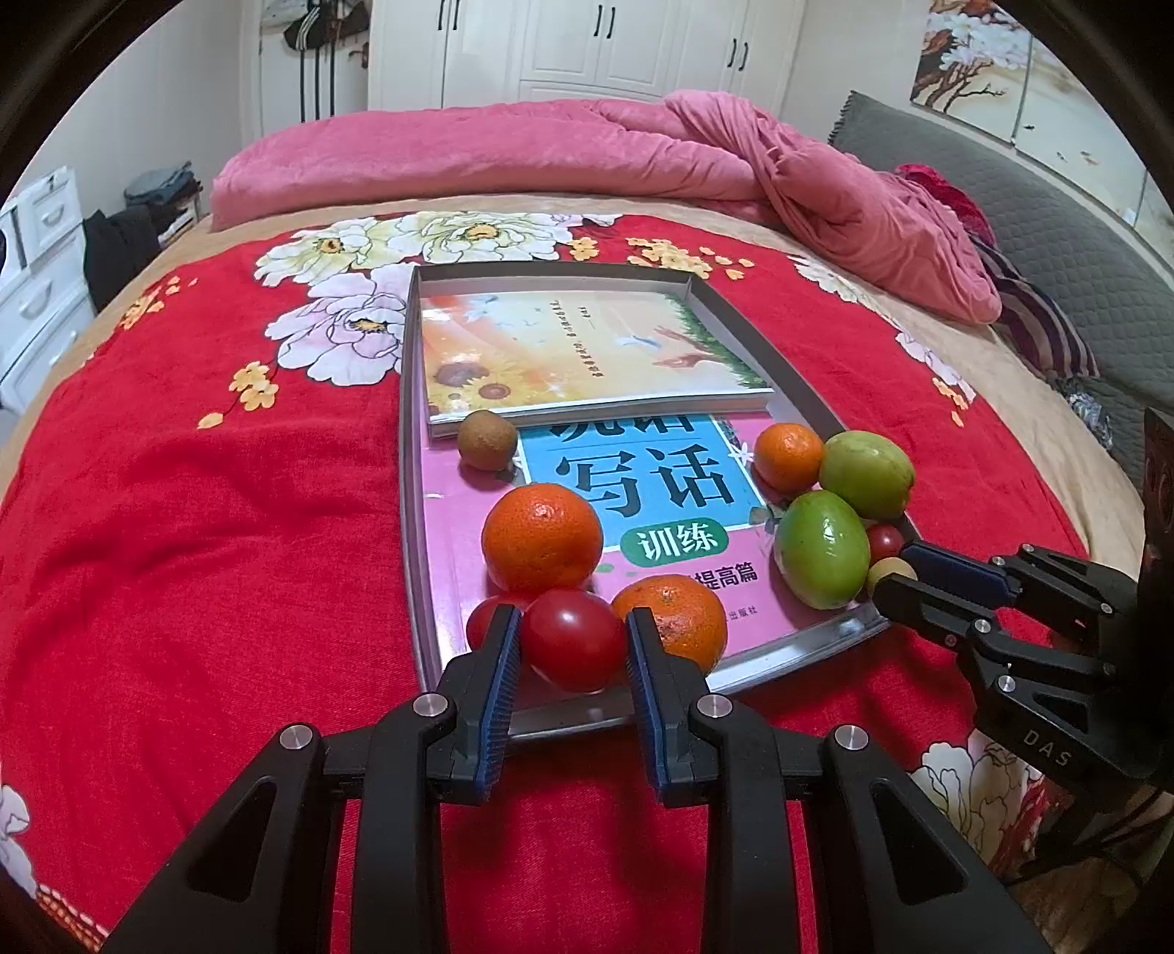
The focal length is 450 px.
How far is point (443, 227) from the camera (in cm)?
37.3
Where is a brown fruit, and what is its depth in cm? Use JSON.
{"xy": [485, 441], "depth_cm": 18.6}
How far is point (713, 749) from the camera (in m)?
0.069
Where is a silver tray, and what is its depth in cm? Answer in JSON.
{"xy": [409, 478], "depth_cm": 16.7}
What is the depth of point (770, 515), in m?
0.209
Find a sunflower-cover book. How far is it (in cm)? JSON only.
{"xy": [580, 353], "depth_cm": 25.8}
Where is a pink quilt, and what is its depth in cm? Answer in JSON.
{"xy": [588, 147], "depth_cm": 53.2}
